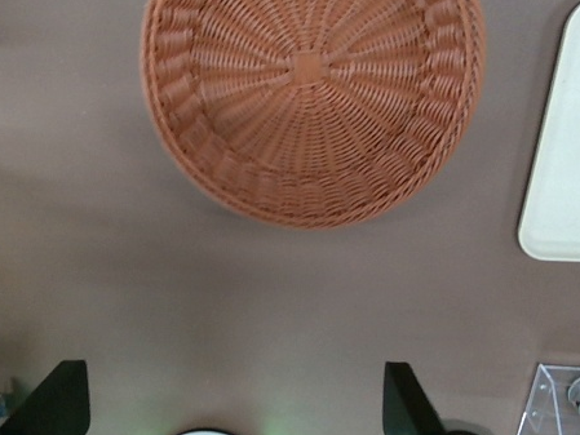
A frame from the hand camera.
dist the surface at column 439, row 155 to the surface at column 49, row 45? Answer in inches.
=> 15.1 inches
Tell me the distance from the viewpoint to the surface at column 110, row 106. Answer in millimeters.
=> 498 millimeters
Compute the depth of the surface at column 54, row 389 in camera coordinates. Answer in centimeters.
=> 12.7 centimeters
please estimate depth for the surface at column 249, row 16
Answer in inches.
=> 17.6 inches
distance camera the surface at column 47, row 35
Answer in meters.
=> 0.472 meters
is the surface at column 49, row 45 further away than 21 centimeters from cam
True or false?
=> true
